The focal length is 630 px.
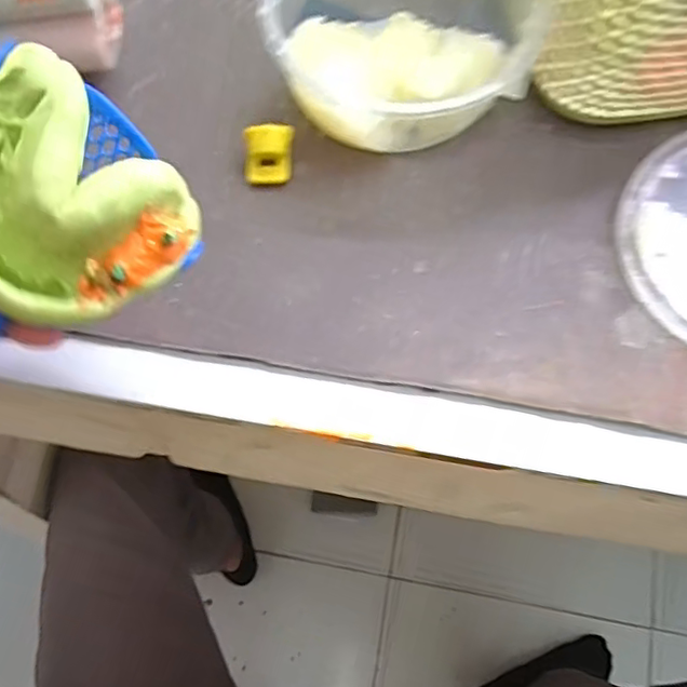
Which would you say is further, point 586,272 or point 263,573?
point 263,573

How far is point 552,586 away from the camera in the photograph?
933 millimetres

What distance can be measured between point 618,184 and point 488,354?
0.091 metres

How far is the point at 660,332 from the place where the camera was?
0.840 ft

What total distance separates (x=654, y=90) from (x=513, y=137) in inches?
1.93

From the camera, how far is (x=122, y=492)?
48.0cm

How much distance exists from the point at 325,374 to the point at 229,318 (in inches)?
1.70

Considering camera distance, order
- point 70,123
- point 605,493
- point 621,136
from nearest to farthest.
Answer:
point 70,123
point 605,493
point 621,136

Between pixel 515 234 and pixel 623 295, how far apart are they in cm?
4.6

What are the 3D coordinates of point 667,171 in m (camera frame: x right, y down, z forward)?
(0.121, -0.060, 0.282)

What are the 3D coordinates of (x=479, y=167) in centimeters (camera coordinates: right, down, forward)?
(5.1, -6.5, 28.3)

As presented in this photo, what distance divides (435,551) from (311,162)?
0.774 meters

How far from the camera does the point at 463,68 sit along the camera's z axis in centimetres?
27.6

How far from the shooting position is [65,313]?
17.7 centimetres

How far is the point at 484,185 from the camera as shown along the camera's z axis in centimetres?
28.1

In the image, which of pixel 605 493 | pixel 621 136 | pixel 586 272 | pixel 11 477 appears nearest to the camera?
pixel 605 493

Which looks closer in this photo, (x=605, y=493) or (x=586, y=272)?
(x=605, y=493)

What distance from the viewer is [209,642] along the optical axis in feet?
1.704

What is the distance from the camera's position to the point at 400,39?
0.280 metres

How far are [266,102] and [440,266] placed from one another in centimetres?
10.5

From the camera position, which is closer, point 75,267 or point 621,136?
point 75,267

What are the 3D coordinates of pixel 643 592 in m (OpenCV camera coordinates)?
(0.447, 0.387, 0.954)

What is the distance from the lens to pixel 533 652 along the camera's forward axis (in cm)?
91.4
